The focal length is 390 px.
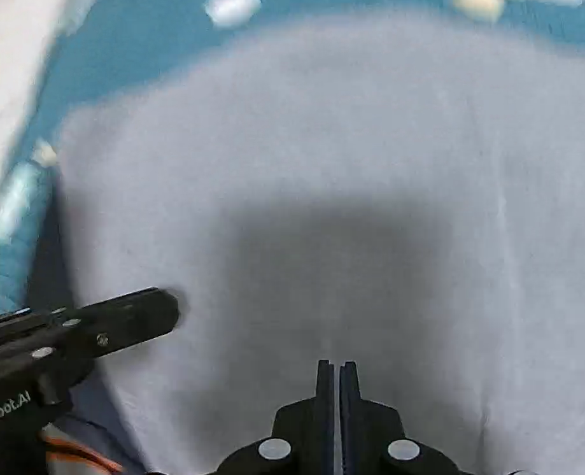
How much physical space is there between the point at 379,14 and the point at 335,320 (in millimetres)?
201

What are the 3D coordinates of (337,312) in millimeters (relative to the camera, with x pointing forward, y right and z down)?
(189, 22, 37)

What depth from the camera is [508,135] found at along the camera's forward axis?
173mm

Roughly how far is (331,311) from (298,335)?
0.021m

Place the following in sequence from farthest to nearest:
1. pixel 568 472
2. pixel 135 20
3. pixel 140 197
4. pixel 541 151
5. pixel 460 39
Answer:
pixel 135 20
pixel 140 197
pixel 460 39
pixel 541 151
pixel 568 472

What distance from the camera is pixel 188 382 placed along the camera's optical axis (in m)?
0.213

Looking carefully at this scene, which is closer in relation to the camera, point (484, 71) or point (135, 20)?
point (484, 71)

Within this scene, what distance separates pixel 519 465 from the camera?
0.432 feet

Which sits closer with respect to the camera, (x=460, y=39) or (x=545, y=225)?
(x=545, y=225)

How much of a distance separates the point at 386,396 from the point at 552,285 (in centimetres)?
9.2

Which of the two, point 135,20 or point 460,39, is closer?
point 460,39

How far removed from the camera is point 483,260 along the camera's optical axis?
16.4cm

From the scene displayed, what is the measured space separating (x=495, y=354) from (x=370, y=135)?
13.0 centimetres

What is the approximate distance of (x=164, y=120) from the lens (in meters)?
0.278

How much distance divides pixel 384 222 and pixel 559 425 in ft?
0.425

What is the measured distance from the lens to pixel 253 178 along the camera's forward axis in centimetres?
23.0

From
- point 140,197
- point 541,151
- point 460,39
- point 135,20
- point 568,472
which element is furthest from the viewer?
point 135,20

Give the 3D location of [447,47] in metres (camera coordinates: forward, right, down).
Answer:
(0.203, 0.089, -0.116)

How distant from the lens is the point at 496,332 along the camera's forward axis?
15.2 centimetres

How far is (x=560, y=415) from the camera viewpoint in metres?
0.128

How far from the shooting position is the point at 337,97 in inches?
8.87

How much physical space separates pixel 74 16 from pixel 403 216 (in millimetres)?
532

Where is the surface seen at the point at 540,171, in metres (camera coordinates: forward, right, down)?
(0.162, 0.119, -0.035)
